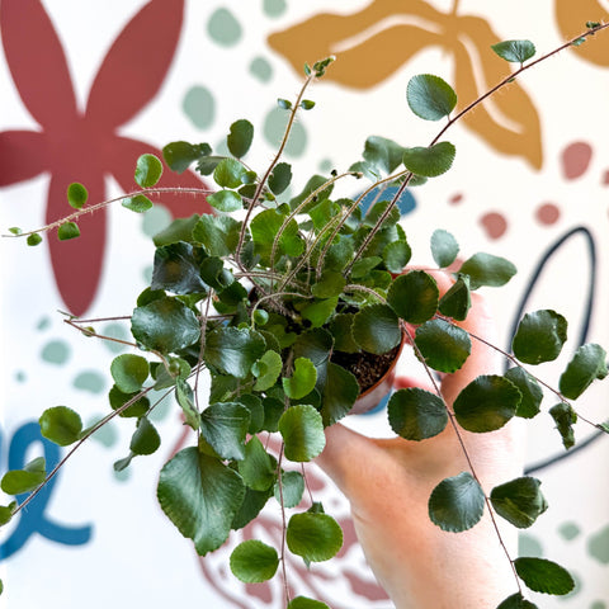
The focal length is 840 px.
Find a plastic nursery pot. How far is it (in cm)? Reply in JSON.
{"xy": [378, 386], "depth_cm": 34.2}
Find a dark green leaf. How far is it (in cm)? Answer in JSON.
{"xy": [201, 497], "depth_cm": 25.5}
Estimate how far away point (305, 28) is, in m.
0.434
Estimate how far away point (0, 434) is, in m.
0.461
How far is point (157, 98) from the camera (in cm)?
44.2
